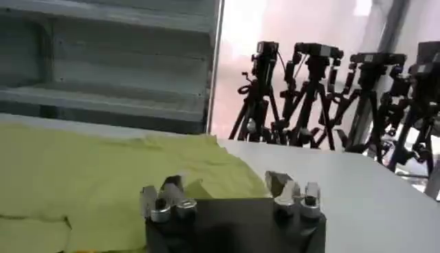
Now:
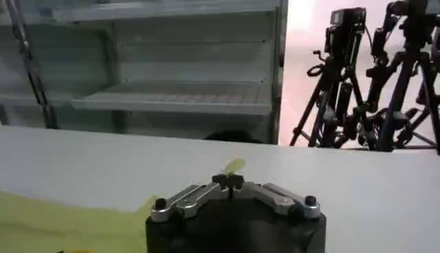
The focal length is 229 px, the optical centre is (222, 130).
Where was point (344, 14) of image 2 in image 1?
[263, 45]
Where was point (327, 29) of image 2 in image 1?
[252, 55]
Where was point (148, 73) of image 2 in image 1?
[86, 75]
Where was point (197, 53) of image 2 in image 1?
[140, 61]
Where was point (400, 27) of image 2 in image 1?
[305, 63]
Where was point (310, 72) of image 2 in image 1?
[240, 90]
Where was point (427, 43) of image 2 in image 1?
[322, 77]
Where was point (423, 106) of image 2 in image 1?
[323, 127]
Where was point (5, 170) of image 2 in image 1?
out of view
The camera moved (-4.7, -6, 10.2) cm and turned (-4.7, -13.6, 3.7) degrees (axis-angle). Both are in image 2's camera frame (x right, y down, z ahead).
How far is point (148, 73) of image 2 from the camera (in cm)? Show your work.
Match in image 1: (86, 75)
Lens distortion: small
Corrected for the turn = (86, 75) rotated by (4.7, 13.6, -3.7) degrees = (146, 68)
Parallax in y = 68 − 73 = -5 px, too small to triangulate
Estimated depth ≈ 130.3 cm
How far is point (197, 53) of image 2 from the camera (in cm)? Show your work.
Match in image 1: (140, 61)
Lens distortion: small
Corrected for the turn = (140, 61) rotated by (4.7, 13.6, -3.7) degrees = (191, 48)
Parallax in x = 191 − 197 = -6 px, too small to triangulate
Estimated depth ≈ 120.4 cm
